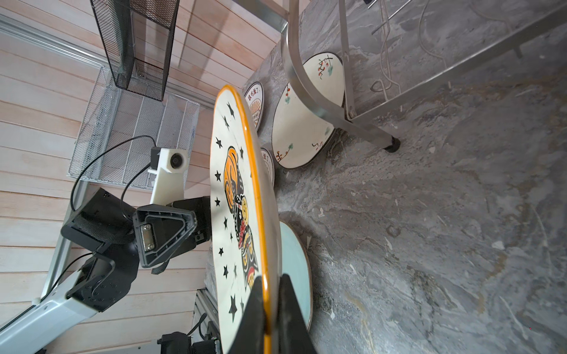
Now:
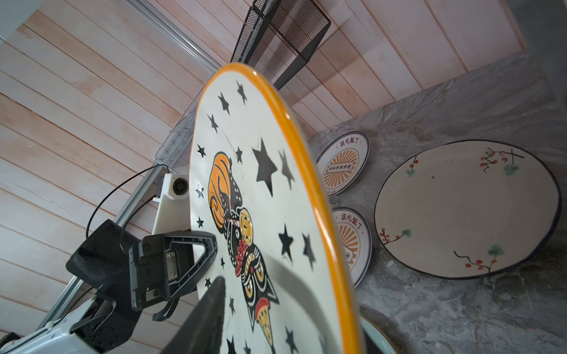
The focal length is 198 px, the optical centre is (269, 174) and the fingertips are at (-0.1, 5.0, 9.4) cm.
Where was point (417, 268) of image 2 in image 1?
[295, 167]
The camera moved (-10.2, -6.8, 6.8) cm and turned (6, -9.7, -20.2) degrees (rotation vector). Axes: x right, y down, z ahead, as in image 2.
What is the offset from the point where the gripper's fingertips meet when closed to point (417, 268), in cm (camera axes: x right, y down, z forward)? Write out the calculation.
Match in image 1: (295, 167)
Lens distortion: small
With the camera's turn undone = (295, 167) rotated by (-6, 9.7, 20.2) degrees = (327, 203)
Disparity in x = 327 - 417 = -90 px
Pixels from centre = 327 - 269 = 58 px
Depth = (focal length × move right - pixels from centre × move ahead) / disparity = (198 × (-10.2) - 58 × 6.8) / (-90) = (-2019.6 - 394.4) / (-90) = -2414 / (-90) = 26.8 cm
Right of the camera ≈ 20.1 cm
Down from the camera ≈ 12.1 cm
Offset = (right, down, depth) - fingertips = (20.1, 12.1, 26.8) - (-0.1, 5.0, 9.4) = (20.2, 7.1, 17.4) cm
Would closing now pinch that exact spot? no
